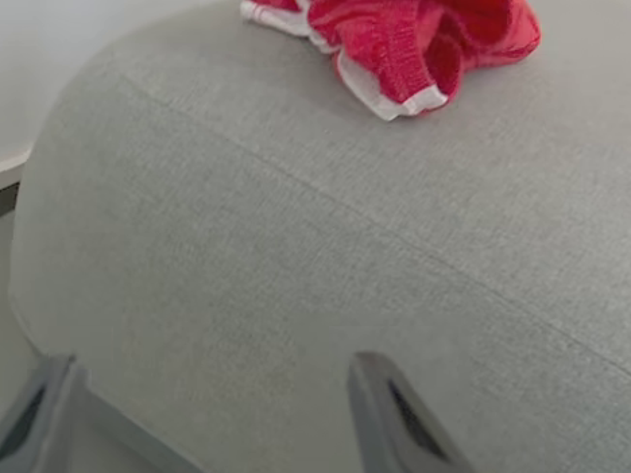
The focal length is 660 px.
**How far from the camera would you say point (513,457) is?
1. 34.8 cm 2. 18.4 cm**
1

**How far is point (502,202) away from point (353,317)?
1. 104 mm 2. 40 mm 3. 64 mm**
1

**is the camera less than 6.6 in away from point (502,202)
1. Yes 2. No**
2

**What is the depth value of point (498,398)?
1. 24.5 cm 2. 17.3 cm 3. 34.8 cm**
3

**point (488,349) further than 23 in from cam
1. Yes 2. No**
2

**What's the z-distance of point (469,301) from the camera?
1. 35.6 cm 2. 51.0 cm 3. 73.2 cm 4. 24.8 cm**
1

